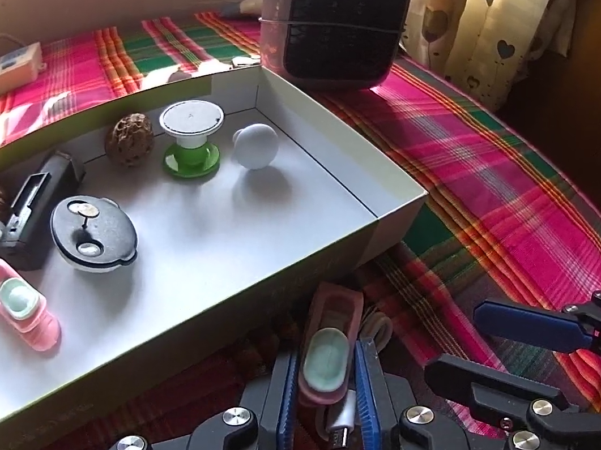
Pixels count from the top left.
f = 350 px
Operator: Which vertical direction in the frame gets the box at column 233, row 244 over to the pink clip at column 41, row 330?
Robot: Down.
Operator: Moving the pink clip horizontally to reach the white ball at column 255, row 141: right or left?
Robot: Right.
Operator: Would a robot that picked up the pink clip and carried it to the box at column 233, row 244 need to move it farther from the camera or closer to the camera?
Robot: Farther.
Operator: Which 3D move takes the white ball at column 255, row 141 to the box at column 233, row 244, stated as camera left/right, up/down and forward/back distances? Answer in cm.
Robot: 0.5 cm left, 5.5 cm down, 1.8 cm back.
